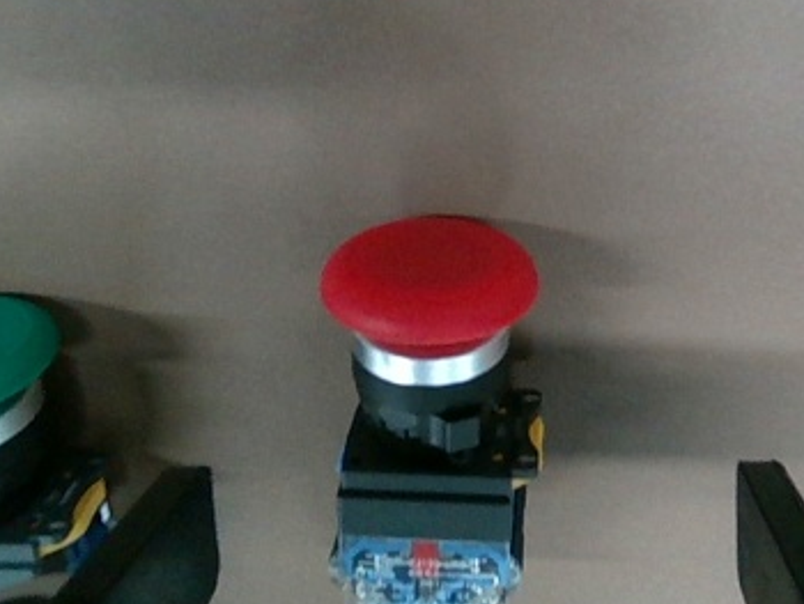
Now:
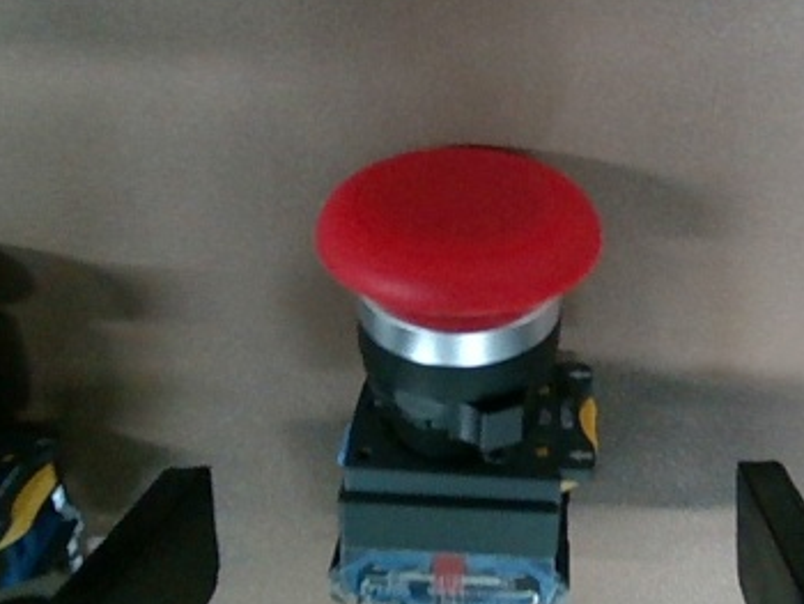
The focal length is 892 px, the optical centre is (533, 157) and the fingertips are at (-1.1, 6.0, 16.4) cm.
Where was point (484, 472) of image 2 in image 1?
[450, 472]
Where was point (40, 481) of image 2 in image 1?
[94, 492]
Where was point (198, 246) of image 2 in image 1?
[226, 298]
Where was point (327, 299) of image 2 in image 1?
[328, 339]
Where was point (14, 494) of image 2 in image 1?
[75, 502]
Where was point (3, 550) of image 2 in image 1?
[66, 547]
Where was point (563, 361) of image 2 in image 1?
[516, 388]
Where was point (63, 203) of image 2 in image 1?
[119, 265]
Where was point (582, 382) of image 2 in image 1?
[532, 404]
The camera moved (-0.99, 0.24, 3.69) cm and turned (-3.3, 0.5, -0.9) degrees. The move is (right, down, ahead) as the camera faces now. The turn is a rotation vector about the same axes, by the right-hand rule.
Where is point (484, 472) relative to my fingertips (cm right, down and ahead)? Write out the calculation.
In image 1: (450, 472)
Lens distortion: small
With the camera's turn undone = (450, 472) rotated by (3.3, -0.5, 0.9) degrees = (439, 414)
Shift in y = 414 - 472 = -58 px
Pixels from centre = 414 - 157 = 257 px
Depth = (focal length × move down - pixels from centre × move ahead) / shift = (892 × 0.24 - 257 × 3.69) / (-58) = (214.08 - 948.33) / (-58) = -734.25 / (-58) = 12.7 cm
Right of the camera = (x - centre x) × depth / focal length = (484 - 533) × 12.7 / 892 = -0.7 cm
Down from the camera = (y - centre y) × depth / focal length = (472 - 157) × 12.7 / 892 = 4.5 cm
From the fingertips = (right, down, depth) - fingertips = (-0.7, 4.5, 12.7) - (-1.1, 6.0, 16.4) = (0.4, -1.5, -3.7) cm
Would closing now pinch that exact spot? no
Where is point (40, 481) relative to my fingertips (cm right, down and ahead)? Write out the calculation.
In image 1: (94, 492)
Lens distortion: small
With the camera's turn undone = (94, 492) rotated by (3.3, -0.5, 0.9) degrees = (88, 429)
Shift in y = 429 - 481 = -52 px
Pixels from centre = 429 - 157 = 272 px
Depth = (focal length × move down - pixels from centre × move ahead) / shift = (892 × 0.24 - 272 × 3.69) / (-52) = (214.08 - 1003.68) / (-52) = -789.6 / (-52) = 15.2 cm
Right of the camera ≈ -8.6 cm
Down from the camera ≈ 5.6 cm
From the fingertips = (right, down, depth) - fingertips = (-8.6, 5.6, 15.2) - (-1.1, 6.0, 16.4) = (-7.5, -0.4, -1.2) cm
Would closing now pinch that exact spot? no
